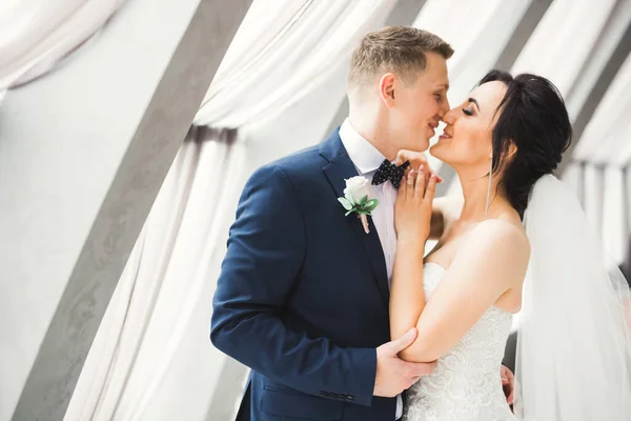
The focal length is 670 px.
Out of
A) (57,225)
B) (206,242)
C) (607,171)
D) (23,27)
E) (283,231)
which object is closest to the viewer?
(283,231)

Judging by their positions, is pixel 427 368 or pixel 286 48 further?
pixel 286 48

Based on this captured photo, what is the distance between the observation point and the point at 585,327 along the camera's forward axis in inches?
91.7

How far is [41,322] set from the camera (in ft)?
9.59

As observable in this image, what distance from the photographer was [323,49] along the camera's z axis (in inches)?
128

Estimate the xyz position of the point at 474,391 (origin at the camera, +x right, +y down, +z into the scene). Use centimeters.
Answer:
(53, 61, 224)

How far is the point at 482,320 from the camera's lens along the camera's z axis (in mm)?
2236

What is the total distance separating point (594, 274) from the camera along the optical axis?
2.37 meters

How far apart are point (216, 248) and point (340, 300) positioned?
1556 mm

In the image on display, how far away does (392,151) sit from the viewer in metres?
2.37

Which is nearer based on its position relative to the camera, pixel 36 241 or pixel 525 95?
pixel 525 95

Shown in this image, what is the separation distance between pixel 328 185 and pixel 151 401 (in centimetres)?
173

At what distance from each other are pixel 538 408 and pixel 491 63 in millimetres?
2981

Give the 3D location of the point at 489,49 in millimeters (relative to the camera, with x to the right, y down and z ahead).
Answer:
(1221, -1125, 4688)

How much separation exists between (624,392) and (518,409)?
0.37m

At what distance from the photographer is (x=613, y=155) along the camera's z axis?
6316 millimetres

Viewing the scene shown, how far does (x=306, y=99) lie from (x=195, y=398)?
178 centimetres

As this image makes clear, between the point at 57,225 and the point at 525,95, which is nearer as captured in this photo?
the point at 525,95

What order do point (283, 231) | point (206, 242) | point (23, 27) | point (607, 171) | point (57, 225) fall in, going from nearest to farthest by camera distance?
point (283, 231) < point (23, 27) < point (57, 225) < point (206, 242) < point (607, 171)

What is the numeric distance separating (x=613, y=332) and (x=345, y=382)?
1.05 m

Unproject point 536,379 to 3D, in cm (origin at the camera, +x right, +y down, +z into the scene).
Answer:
(77, 59, 234)

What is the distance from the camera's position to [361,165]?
2279 millimetres

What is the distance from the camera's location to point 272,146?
375 cm
